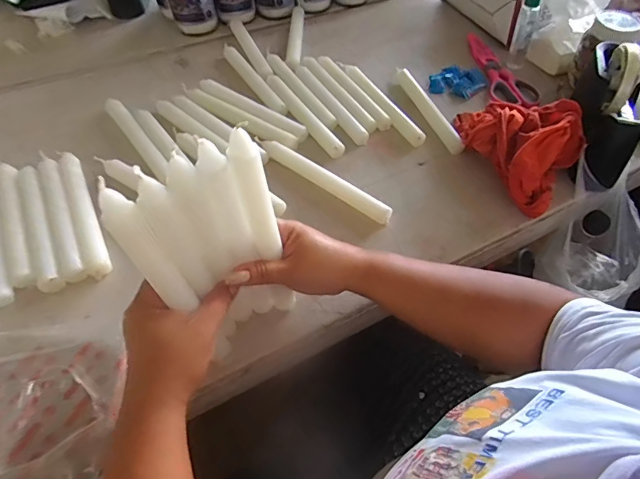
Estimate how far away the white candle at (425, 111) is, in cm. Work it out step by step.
Opposite edges: (398, 69), (461, 152)
Actual size ≈ 15.2 cm
Size in pixels = √((461 − 398)² + (152 − 69)²) = 104 px
Focal length ≈ 440 px
Distance = focal length × actual size / size in pixels = 440 × 15.2 / 104 = 64.3 cm
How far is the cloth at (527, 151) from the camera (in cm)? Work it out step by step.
Opposite edges: (453, 124), (582, 124)
Actual size ≈ 16.4 cm
Size in pixels = 582 − 453 = 129 px
Distance = focal length × actual size / size in pixels = 440 × 16.4 / 129 = 55.9 cm
